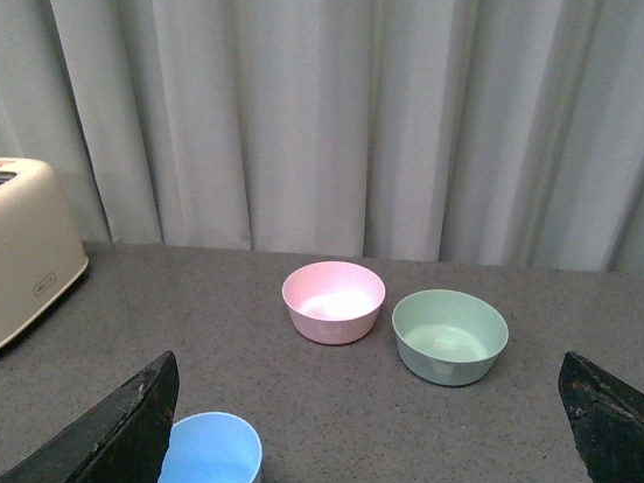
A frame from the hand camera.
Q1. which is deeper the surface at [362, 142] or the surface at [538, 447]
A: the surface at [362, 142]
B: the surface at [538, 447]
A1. A: the surface at [362, 142]

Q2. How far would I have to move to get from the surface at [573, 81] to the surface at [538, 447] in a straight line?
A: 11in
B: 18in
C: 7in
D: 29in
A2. B: 18in

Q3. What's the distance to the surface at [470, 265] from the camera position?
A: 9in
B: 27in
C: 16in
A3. B: 27in

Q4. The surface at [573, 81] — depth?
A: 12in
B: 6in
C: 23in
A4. C: 23in

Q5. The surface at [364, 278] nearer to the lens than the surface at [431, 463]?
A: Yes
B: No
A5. B: No

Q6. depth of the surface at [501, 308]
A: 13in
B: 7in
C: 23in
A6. C: 23in

